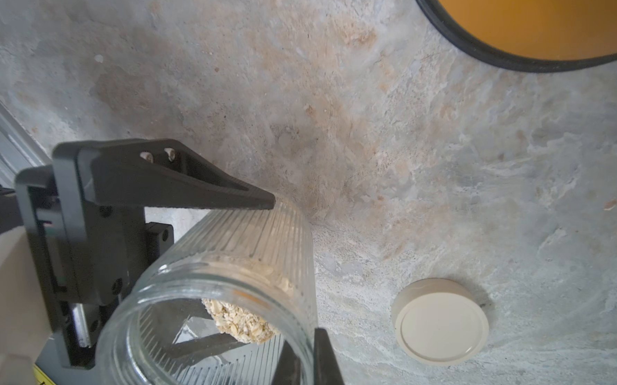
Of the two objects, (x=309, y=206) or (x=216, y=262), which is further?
(x=309, y=206)

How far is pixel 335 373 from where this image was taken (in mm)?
67

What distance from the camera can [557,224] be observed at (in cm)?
19.5

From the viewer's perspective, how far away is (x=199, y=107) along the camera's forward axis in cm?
22.3

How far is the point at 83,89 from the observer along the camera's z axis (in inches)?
9.38

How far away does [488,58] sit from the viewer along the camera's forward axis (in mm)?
174

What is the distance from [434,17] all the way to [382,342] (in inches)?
11.15

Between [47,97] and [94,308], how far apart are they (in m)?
0.257

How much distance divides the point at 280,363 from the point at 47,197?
11.8cm

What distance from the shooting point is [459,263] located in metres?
0.216

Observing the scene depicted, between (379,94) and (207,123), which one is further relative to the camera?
(207,123)

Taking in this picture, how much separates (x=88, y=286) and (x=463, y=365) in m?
0.331

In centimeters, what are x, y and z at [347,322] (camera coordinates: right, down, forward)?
(4.3, 13.6, 25.2)

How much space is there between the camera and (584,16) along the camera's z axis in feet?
0.511

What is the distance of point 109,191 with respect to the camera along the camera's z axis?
10.1cm

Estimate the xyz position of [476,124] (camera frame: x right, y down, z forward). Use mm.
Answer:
(133, -50, 189)

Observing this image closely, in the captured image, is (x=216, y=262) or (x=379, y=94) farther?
(x=379, y=94)

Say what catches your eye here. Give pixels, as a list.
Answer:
- jar (253, 246)
